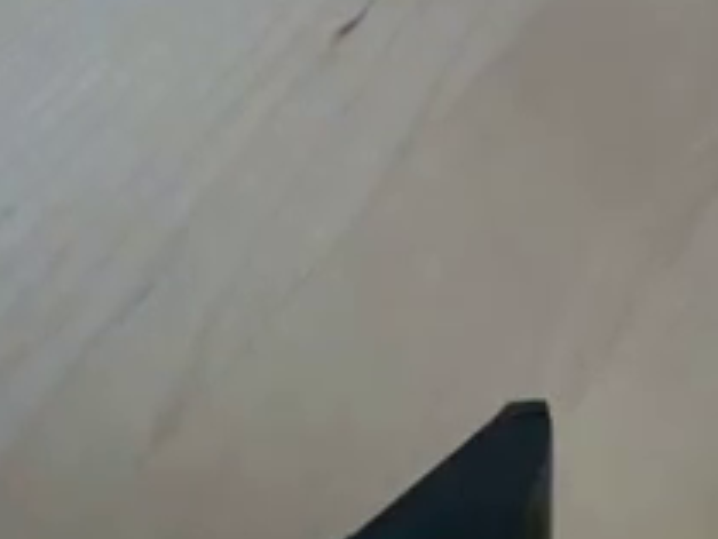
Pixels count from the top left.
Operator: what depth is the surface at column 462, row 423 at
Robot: 168 mm
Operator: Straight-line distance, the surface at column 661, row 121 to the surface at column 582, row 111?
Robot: 17 mm
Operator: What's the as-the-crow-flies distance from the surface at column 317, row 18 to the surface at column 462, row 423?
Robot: 63 mm
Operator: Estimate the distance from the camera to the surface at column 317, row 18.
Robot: 164 mm
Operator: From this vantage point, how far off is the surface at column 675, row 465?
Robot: 183 mm
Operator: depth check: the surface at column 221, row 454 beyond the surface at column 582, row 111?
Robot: no
